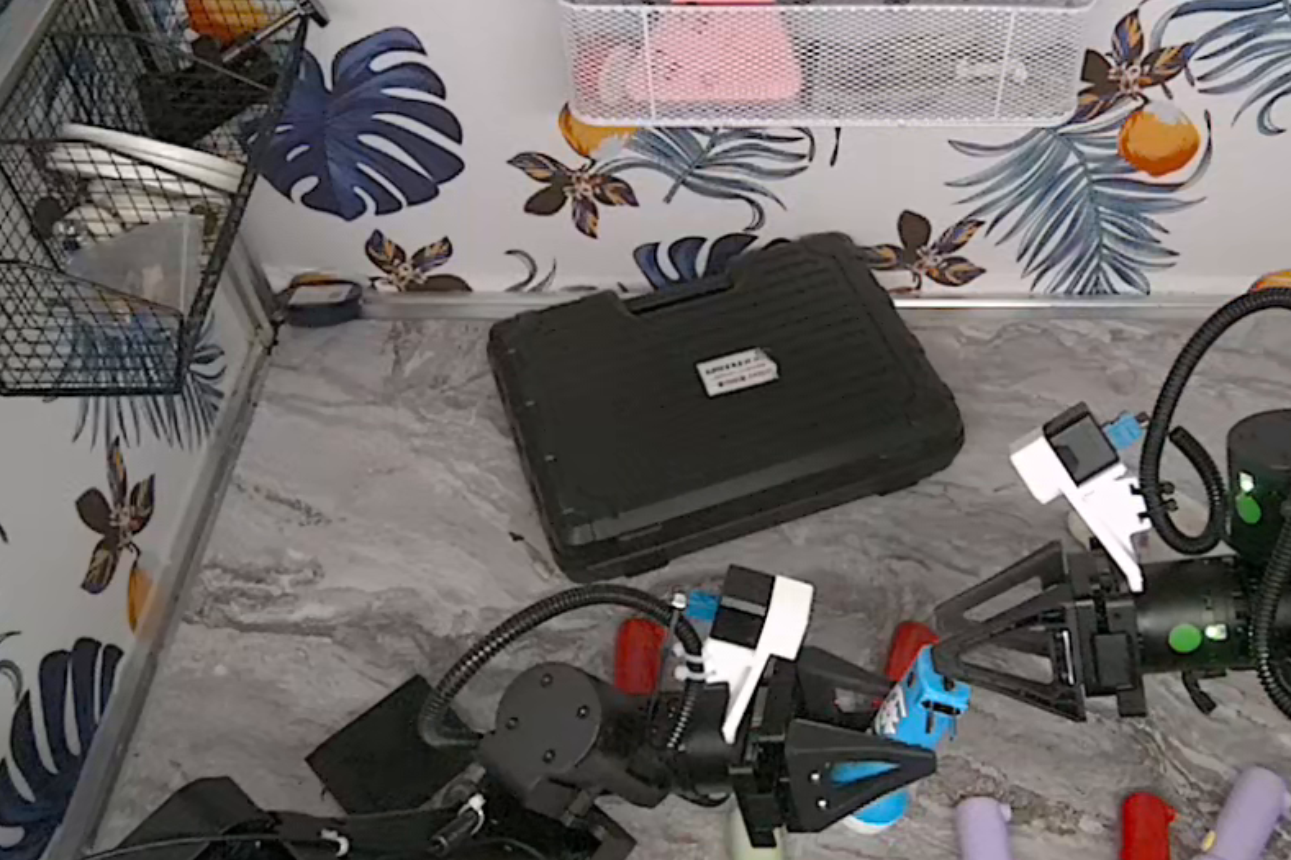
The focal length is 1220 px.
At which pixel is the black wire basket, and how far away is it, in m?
(61, 225), 0.853 m
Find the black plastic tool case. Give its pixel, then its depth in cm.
(659, 418), 106.8 cm
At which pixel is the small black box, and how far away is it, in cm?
(348, 762), 89.7 cm
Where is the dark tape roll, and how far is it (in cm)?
(323, 300), 123.1 cm
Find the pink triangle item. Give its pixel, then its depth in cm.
(723, 41), 91.2 cm
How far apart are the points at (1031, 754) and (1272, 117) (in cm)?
61.5
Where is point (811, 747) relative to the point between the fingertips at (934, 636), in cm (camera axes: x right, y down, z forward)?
-6.7, 5.2, -3.0
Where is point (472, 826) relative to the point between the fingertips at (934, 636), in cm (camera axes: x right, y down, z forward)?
-23.3, 8.3, -6.1
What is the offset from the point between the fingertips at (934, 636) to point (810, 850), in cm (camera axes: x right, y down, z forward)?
-6.1, 19.5, 23.9
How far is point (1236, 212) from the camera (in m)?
1.198
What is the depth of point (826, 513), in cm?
108.2
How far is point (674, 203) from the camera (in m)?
1.201
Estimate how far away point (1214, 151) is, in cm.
115.0
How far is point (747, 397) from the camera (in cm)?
108.4
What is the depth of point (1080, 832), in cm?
90.3
